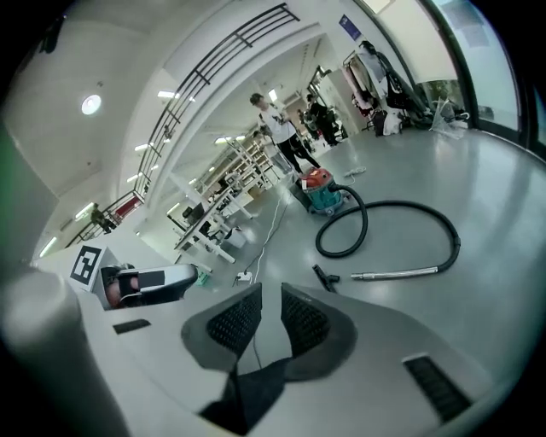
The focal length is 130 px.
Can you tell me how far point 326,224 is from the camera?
1.154 m

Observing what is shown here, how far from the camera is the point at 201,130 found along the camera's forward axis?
2.762m

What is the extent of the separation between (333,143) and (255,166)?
262.1 centimetres

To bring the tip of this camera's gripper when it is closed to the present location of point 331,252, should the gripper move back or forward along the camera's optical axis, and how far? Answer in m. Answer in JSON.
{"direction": "forward", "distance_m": 0.805}

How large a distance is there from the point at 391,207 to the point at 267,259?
1265 mm

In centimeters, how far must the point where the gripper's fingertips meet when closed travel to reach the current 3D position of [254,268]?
139.2

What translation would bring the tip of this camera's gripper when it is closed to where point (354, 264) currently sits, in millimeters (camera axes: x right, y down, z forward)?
(550, 232, 646)

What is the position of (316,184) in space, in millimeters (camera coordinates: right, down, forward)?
(386, -323, 1078)

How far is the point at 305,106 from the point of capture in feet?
17.283

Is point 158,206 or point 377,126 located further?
point 158,206

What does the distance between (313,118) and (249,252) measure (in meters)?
3.964

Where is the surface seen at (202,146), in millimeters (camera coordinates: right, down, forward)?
(-2430, -2593, 3746)

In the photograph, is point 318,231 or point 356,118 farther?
point 356,118

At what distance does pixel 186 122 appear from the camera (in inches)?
90.83

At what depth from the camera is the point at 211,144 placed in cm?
420.2

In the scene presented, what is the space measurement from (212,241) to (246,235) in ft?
5.157

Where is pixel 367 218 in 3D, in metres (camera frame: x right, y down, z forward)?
(0.672, -0.024, 0.799)

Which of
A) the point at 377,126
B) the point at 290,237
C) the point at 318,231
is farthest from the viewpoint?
the point at 377,126

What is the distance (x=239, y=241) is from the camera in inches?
76.82

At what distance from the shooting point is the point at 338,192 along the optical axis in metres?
1.156

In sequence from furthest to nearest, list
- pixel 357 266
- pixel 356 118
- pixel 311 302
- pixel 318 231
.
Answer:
pixel 356 118
pixel 318 231
pixel 357 266
pixel 311 302

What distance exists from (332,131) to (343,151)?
1.936 metres

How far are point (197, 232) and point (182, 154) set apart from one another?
9.766 ft

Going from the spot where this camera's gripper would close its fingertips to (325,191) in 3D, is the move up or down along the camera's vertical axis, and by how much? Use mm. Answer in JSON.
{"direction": "up", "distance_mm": 327}

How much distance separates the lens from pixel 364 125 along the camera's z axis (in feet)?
7.601

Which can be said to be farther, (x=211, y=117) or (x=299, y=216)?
(x=211, y=117)

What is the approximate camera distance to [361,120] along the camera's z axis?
2.297 metres
